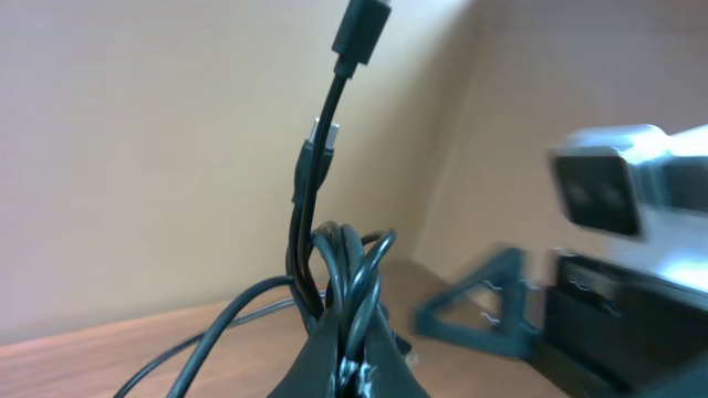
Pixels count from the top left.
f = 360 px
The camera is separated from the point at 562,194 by 18.2 cm.
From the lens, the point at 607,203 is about 16.0 cm away.
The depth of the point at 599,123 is 71.7 cm.
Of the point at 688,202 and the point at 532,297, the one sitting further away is the point at 532,297.
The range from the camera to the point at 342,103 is 72.4 cm.
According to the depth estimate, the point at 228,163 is 62.4 cm from the camera.
